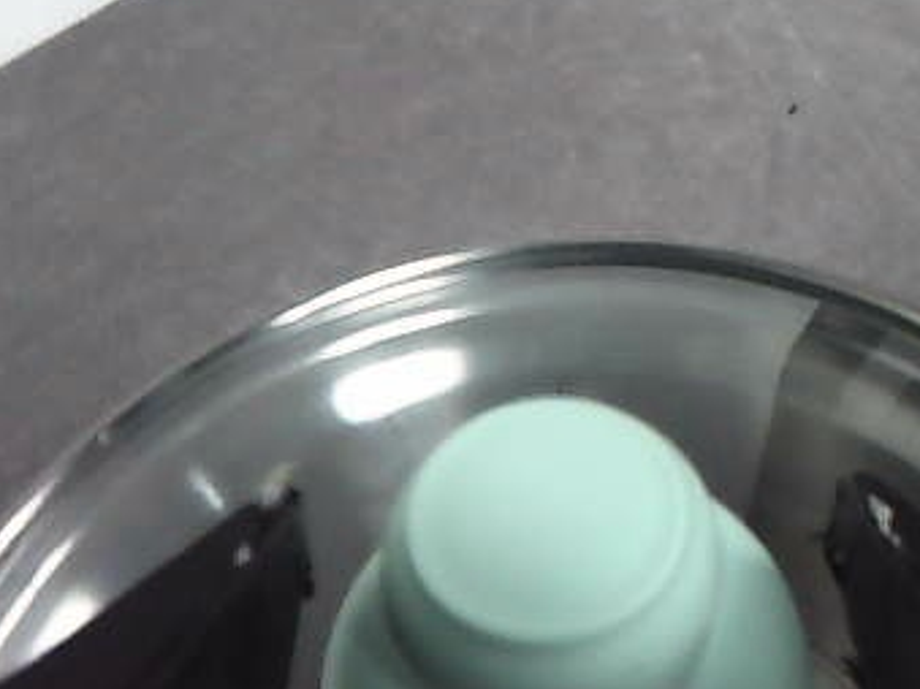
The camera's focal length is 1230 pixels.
What's the distance from the claw tips to the mint-green knob? [millimetres] Roughly is fine. Leave out the unit.
23
